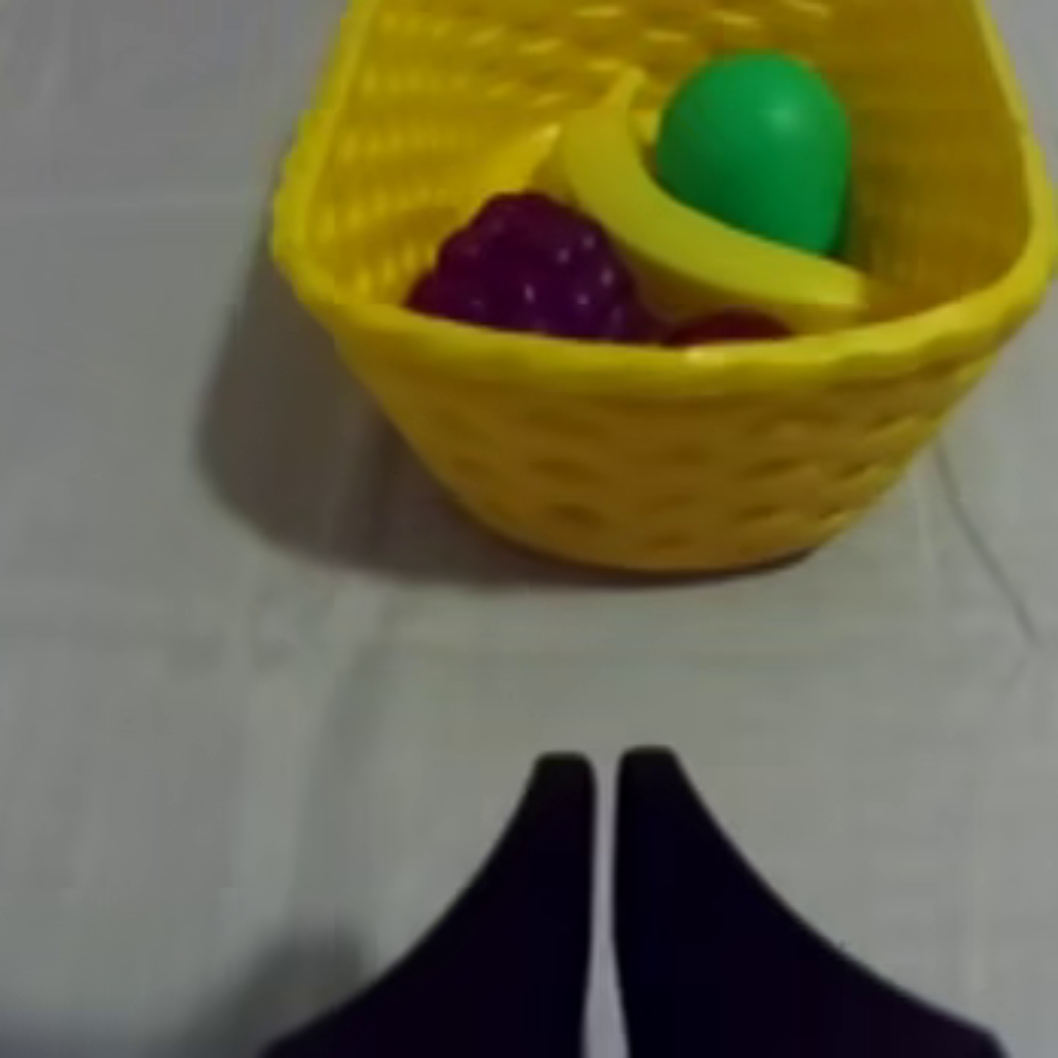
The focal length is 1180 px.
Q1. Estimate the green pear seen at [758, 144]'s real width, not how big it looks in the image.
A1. Approximately 0.065 m

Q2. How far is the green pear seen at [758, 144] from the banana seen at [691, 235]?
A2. Approximately 0.040 m

